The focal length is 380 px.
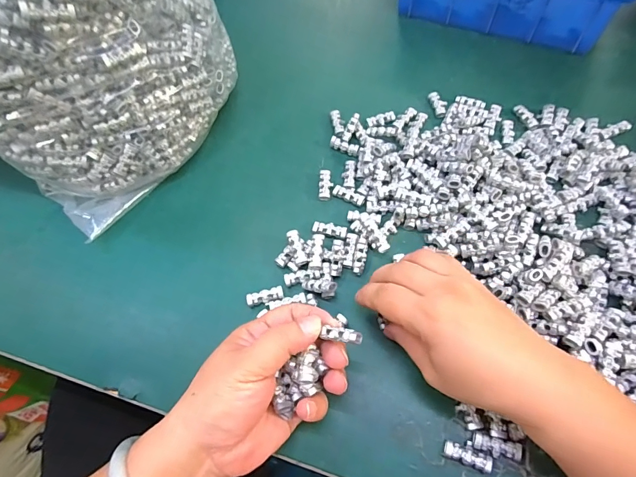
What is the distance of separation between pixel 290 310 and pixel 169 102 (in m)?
0.21

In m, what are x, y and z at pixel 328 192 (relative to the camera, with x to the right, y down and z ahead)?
(0.009, -0.043, 0.352)

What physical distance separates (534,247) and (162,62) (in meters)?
0.34

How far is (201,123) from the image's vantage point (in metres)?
0.37

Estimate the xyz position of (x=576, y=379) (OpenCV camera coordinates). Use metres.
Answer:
(0.144, 0.079, 0.212)

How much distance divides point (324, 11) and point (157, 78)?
27.4 centimetres

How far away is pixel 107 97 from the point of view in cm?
29.8

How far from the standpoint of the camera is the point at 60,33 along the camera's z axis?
25.4 cm

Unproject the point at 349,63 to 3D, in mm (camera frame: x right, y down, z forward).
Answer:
(37, -203, 440)

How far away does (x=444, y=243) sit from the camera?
0.31 meters

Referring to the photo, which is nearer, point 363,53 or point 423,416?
point 423,416

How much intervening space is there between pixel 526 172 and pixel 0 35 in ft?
1.32

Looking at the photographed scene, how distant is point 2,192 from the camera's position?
37.3cm

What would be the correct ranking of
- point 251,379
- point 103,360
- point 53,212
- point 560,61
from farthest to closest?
point 560,61
point 53,212
point 103,360
point 251,379

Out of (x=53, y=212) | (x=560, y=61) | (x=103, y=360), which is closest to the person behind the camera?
(x=103, y=360)

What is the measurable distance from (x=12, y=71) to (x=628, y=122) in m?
0.52

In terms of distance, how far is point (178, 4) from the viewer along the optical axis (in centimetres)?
31.4

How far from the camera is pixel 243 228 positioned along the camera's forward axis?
1.130 ft

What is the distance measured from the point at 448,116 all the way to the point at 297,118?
156 mm

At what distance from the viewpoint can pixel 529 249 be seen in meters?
0.30

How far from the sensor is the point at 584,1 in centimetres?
37.3

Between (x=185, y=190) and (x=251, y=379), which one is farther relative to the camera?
(x=185, y=190)

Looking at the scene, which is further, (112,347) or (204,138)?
(204,138)
